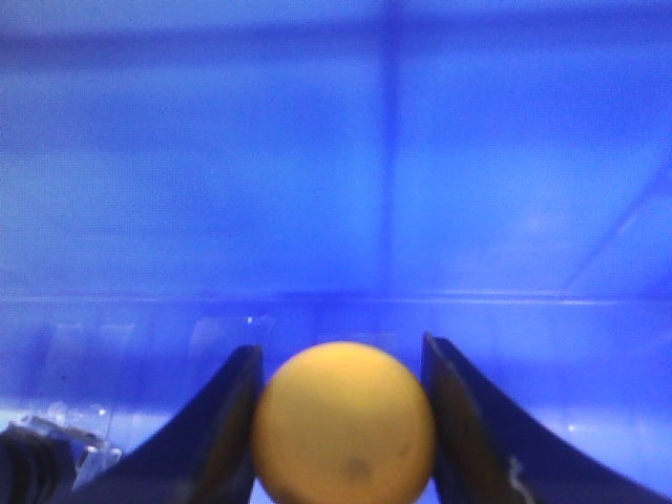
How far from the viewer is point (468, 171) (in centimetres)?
13.4

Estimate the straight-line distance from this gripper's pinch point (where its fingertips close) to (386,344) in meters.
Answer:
0.083

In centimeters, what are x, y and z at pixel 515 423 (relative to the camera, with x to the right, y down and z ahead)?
(2.8, 2.8, 7.9)

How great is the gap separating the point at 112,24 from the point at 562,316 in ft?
0.580

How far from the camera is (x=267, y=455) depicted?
9.3 cm

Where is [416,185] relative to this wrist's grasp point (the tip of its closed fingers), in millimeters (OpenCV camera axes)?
(20, -47, 23)

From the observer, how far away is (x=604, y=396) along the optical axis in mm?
184

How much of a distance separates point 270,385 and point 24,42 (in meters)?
0.082

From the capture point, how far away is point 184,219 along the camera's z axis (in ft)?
0.522

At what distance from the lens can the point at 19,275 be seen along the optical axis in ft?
0.660

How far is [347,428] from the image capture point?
0.095 meters

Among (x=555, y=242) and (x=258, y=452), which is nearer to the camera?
(x=258, y=452)

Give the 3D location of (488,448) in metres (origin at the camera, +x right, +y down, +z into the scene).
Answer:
(0.022, 0.029, 0.073)

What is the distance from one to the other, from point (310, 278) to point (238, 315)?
0.112ft

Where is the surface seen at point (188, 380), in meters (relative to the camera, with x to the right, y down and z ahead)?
(-0.054, 0.053, 0.196)

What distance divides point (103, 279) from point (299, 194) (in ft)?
0.336

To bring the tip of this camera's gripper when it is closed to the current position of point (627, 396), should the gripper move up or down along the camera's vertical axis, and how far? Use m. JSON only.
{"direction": "down", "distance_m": 0.023}

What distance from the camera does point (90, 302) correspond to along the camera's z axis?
0.212 metres

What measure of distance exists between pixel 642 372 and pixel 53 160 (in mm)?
202

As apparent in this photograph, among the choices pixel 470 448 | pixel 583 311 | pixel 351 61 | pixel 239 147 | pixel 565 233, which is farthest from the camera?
pixel 583 311

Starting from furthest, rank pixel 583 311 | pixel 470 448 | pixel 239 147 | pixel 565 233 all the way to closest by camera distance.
1. pixel 583 311
2. pixel 565 233
3. pixel 239 147
4. pixel 470 448

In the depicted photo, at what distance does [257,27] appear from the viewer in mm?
97

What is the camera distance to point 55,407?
196 mm

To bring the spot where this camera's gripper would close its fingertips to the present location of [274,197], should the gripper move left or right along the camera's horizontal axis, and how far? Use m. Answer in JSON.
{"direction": "left", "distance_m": 0.019}

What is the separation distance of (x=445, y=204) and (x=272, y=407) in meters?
0.079

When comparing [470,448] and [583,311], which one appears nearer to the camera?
[470,448]

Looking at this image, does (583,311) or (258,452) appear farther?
(583,311)
